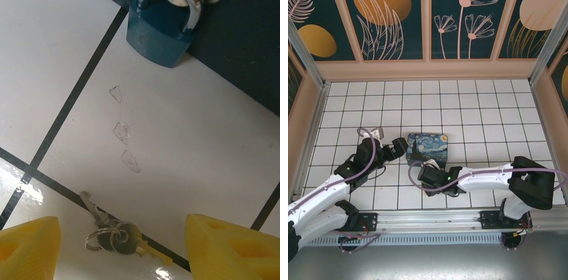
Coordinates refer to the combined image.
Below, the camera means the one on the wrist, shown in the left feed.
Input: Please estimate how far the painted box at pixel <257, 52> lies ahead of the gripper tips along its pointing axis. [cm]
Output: 1.0 centimetres
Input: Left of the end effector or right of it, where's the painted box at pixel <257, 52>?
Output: Right
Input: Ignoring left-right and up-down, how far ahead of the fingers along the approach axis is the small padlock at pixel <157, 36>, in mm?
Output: 21 millimetres
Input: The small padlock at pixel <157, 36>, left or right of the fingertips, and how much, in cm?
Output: Right: 1.2 centimetres
